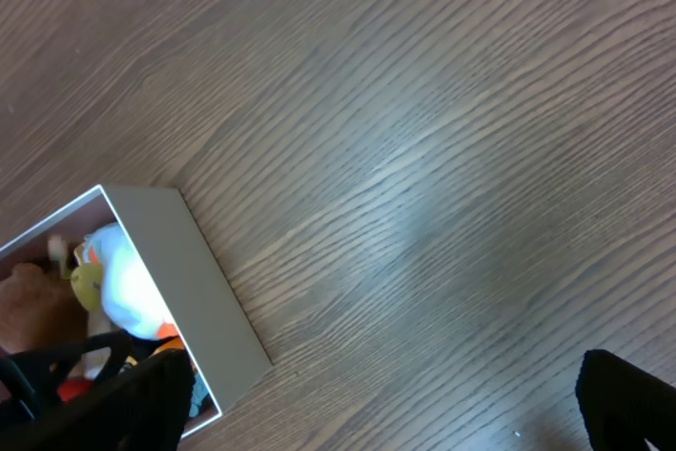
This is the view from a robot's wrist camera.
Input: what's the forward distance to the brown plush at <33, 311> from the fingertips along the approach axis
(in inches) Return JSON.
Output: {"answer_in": 7}
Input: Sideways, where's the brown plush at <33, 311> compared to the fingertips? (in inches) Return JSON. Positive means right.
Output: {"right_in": -11}
